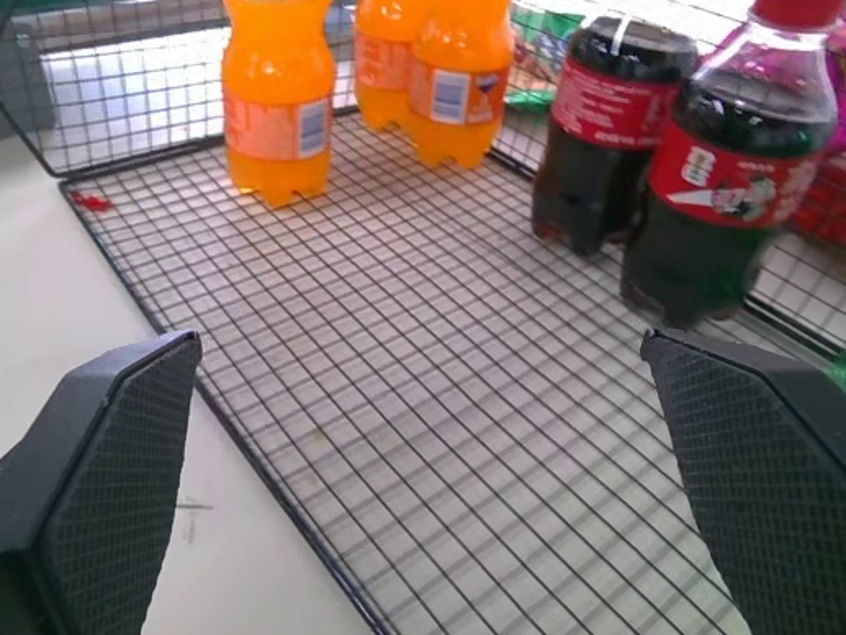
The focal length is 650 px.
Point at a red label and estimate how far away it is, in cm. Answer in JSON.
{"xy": [717, 185], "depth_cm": 26.3}
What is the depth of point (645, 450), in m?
0.270
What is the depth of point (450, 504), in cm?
24.4
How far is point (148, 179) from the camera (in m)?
0.401
